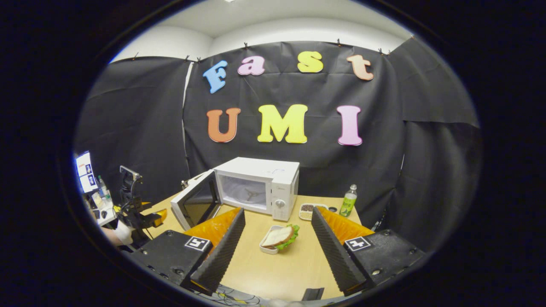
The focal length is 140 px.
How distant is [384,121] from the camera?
70.4 centimetres

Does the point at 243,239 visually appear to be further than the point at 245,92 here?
No

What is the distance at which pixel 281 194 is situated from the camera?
54.4cm

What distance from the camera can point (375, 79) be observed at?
649 mm

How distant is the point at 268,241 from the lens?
407 millimetres

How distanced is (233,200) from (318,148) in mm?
656

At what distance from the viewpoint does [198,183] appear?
19.99 inches

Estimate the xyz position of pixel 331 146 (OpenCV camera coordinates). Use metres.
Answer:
(0.380, -0.081, 0.865)

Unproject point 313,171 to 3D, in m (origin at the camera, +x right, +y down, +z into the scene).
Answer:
(0.268, 0.116, 0.931)

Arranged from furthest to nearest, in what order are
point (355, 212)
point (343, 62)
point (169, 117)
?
point (169, 117)
point (343, 62)
point (355, 212)

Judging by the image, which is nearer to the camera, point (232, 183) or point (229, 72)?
point (232, 183)

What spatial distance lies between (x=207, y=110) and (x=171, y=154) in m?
0.547

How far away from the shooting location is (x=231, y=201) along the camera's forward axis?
69.1 cm

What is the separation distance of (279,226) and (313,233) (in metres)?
0.156

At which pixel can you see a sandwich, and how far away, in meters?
(279,236), 0.398 meters

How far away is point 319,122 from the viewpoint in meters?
0.876

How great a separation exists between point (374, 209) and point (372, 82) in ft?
3.700

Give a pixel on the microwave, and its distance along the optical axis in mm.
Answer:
(256, 188), 746 mm

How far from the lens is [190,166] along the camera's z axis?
1.184 metres
